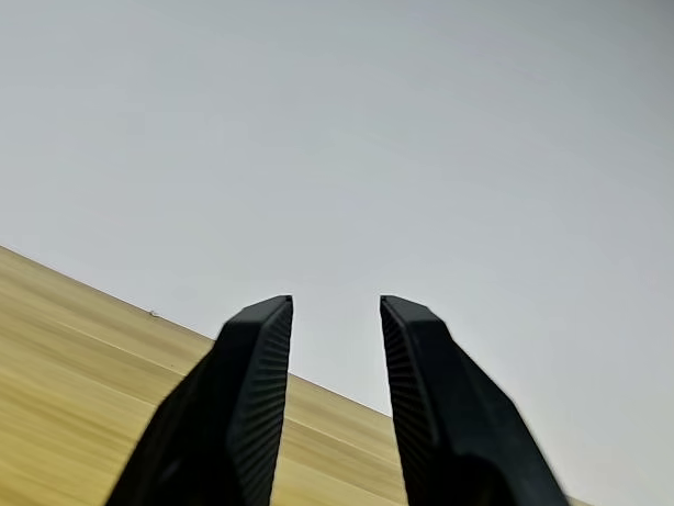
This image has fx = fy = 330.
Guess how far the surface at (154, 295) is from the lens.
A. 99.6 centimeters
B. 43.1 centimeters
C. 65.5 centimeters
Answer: C
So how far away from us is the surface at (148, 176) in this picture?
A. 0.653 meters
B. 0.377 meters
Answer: A
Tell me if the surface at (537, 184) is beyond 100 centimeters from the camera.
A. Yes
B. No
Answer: B
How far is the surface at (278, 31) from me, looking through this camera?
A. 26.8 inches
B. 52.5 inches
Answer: A
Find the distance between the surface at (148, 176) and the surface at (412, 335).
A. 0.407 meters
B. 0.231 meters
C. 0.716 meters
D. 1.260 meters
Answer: C
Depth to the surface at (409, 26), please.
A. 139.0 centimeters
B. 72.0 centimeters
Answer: B
